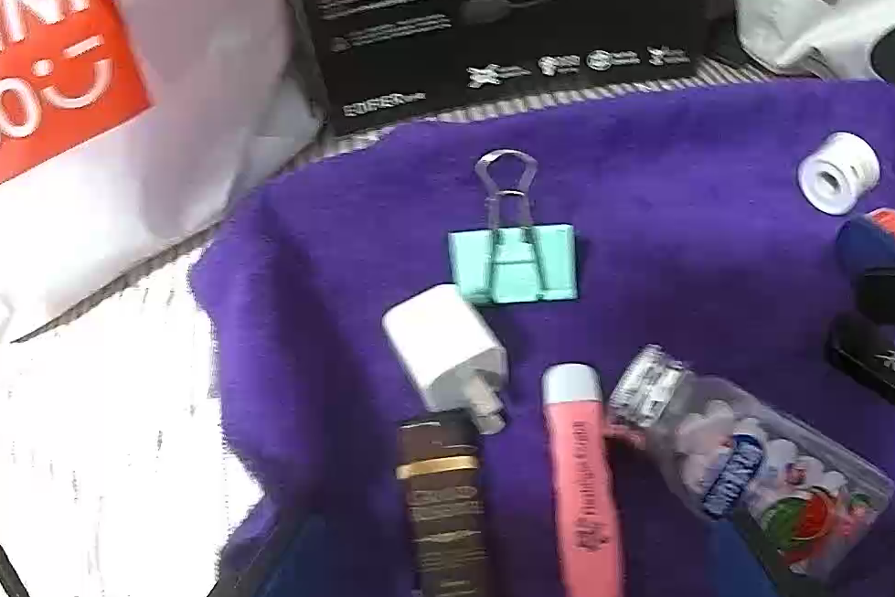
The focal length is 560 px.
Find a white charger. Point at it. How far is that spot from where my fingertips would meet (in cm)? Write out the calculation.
Where the fingertips would meet: pixel (519, 512), depth ≈ 13.1 cm
White charger: pixel (446, 355), depth ≈ 16.2 cm
Ahead = object depth − fingertip depth = 16.2 − 13.1 = 3.1 cm
Right of the fingertips ≈ -2.1 cm
Down from the fingertips ≈ -3.8 cm
Total distance = √(ahead² + right² + down²) = √(3.1² + (-2.1)² + (-3.8)²) = 5.3 cm
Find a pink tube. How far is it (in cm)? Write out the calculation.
Pixel: (582, 509)
Opposite edges: (555, 516), (616, 509)
Span in the image = √((616 − 555)² + (516 − 509)²) = 61 px
Physical span ≈ 1.7 cm
Depth = focal length × physical span / span in the image = 560 × 1.7 / 61 = 15.6 cm
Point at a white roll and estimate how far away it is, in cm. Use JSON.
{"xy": [837, 172], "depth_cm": 20.6}
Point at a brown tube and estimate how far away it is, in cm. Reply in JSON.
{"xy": [455, 546], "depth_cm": 14.9}
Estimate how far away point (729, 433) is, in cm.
13.9
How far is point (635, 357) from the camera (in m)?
0.188
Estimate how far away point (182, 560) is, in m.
0.161
